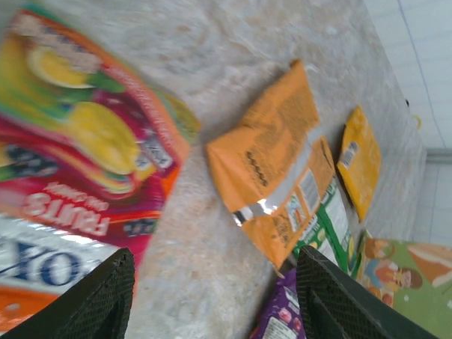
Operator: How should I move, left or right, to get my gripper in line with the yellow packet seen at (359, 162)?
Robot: Right.
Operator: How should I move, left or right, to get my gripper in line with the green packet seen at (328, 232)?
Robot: Right.
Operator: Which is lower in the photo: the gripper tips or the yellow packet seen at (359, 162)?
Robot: In the photo, the gripper tips appear lower than the yellow packet seen at (359, 162).
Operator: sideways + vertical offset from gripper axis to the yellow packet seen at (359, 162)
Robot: It's 213 millimetres right and 126 millimetres down.
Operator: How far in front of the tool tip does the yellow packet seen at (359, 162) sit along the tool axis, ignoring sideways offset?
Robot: 308 millimetres in the pointing direction.
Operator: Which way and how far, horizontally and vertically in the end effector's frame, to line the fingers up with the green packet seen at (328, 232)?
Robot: Shift 142 millimetres right and 173 millimetres down.
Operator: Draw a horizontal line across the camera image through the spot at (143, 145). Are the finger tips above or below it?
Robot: The finger tips appear below the spot at (143, 145) in the camera image.
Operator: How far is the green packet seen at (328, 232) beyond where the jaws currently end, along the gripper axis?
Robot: About 212 millimetres.
